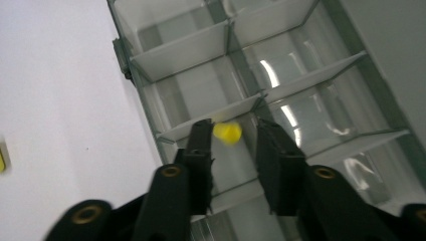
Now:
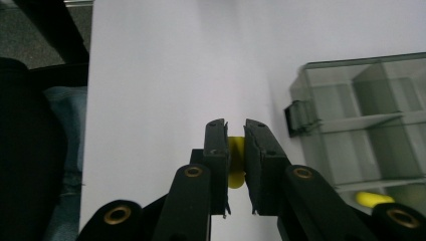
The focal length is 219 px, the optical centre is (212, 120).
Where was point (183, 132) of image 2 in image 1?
[24, 115]
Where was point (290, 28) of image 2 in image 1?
out of view
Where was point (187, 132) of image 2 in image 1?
[28, 114]
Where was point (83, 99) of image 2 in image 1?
out of view
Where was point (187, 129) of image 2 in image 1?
[28, 111]
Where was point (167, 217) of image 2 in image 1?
on the gripper
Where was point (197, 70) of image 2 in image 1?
[27, 40]
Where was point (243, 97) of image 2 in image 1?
[86, 57]
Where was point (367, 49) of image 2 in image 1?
out of view
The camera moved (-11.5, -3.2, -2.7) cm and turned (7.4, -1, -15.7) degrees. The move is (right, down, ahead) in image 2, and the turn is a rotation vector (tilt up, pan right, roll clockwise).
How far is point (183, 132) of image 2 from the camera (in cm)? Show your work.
Match in image 1: (24, 115)
Lens distortion: small
Corrected for the turn = (24, 115) rotated by (-7.4, 1, 15.7) degrees = (37, 94)
Parallax in x = 37 - 183 = -146 px
Pixels from centre = 37 - 212 = -175 px
Depth = (focal length × move right - pixels from centre × move ahead) / parallax = (219 × (-11.5) - (-175) × (-2.7)) / (-146) = (-2518.5 - 472.5) / (-146) = -2991 / (-146) = 20.5 cm
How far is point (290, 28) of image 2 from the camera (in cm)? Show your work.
Match in image 1: out of view, so can't triangulate
Estimated depth ≈ 23.5 cm
